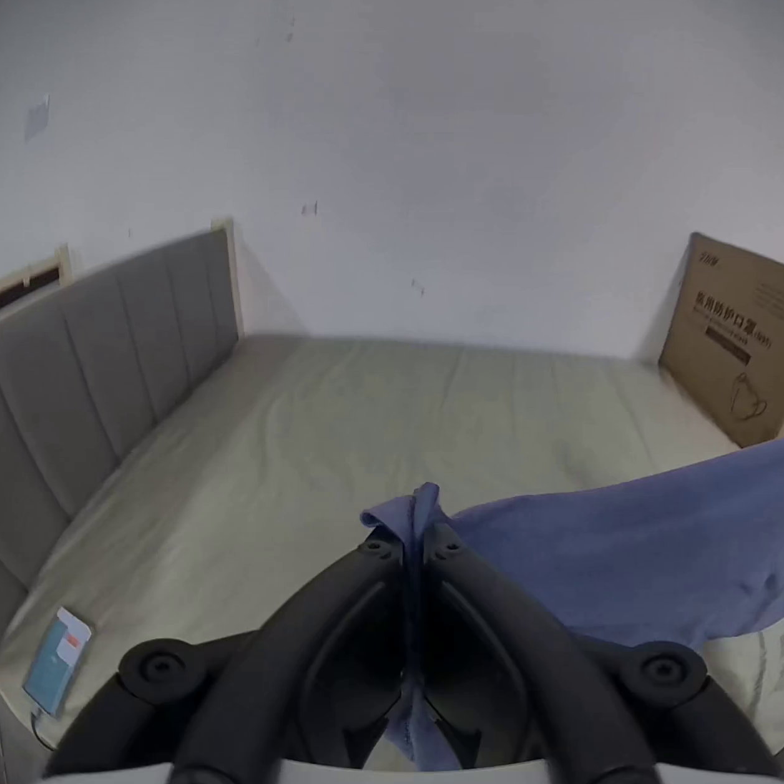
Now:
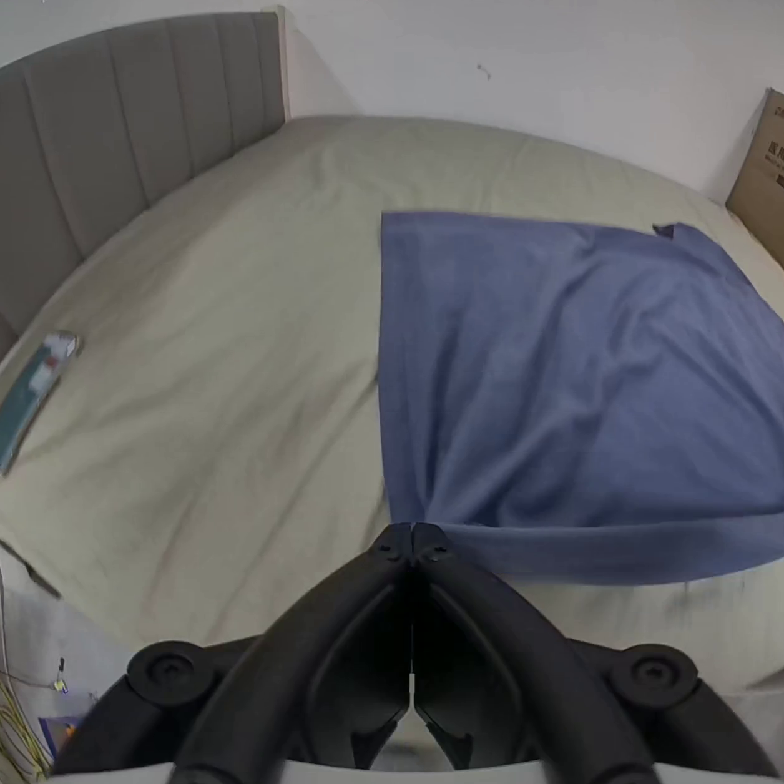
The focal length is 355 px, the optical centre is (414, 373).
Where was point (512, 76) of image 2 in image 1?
[444, 288]
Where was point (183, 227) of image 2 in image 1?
[154, 510]
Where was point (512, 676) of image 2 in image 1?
on the gripper
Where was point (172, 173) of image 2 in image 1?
[136, 426]
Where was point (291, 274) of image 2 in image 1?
[251, 595]
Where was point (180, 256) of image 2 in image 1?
[158, 552]
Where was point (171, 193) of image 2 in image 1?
[137, 447]
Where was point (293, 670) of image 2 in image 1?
on the gripper
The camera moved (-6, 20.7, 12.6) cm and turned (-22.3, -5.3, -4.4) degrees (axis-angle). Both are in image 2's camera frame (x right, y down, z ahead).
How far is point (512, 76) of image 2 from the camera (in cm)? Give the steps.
Match in image 1: (444, 288)
Lens distortion: too large to triangulate
Depth: about 73.8 cm
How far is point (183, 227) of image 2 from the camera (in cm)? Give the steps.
Match in image 1: (154, 510)
Lens distortion: too large to triangulate
Depth: about 40.8 cm
